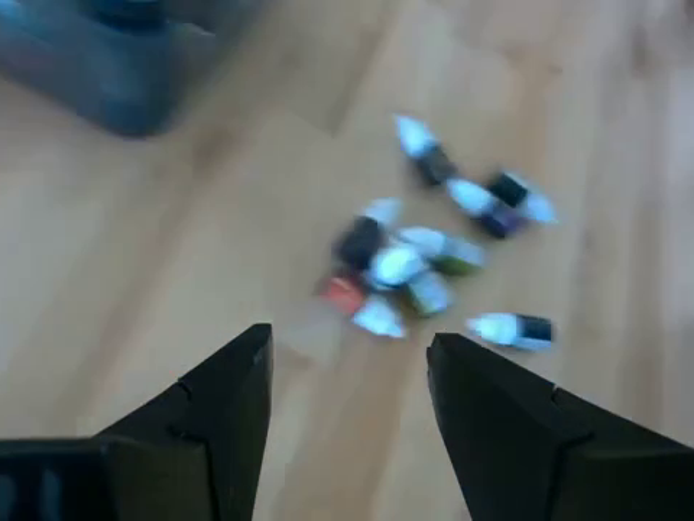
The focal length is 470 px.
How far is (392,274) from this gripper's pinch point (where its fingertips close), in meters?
0.14

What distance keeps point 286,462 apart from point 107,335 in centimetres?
10.3

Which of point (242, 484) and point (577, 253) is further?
point (577, 253)

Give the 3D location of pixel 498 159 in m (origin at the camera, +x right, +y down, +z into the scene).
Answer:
(0.104, -0.070, 0.334)

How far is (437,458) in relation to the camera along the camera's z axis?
0.26 meters

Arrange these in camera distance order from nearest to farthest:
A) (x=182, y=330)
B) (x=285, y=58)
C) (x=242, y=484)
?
(x=242, y=484)
(x=182, y=330)
(x=285, y=58)

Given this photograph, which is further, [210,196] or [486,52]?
[486,52]

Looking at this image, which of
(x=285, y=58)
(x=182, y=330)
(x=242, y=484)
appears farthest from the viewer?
(x=285, y=58)

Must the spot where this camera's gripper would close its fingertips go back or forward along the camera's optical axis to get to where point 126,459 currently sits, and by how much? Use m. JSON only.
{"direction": "back", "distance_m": 0.074}

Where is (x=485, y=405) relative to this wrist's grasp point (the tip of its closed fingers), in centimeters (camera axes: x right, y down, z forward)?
(2.2, 0.5, -2.9)

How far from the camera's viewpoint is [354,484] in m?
0.23

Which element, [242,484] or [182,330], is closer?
[242,484]

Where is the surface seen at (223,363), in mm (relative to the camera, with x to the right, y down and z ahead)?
(-22, 18, 81)

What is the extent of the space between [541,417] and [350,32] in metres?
0.32

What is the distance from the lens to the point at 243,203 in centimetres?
26.0

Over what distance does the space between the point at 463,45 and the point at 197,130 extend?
22.2cm

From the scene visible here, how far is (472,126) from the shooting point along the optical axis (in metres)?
0.34

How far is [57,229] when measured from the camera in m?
0.21

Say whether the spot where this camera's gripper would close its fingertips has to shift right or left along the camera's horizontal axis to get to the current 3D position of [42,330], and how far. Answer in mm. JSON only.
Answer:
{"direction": "left", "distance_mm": 135}

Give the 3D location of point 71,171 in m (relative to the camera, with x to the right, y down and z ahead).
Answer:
(-0.138, -0.045, 0.224)

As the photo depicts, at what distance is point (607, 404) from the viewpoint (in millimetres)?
298

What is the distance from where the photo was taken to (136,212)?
23.2 cm

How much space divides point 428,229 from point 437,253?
0.03 meters

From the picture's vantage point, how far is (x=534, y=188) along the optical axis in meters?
0.33

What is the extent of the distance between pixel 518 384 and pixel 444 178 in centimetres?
23.5

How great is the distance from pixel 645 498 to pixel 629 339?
12.53 inches

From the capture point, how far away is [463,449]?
8.9 cm
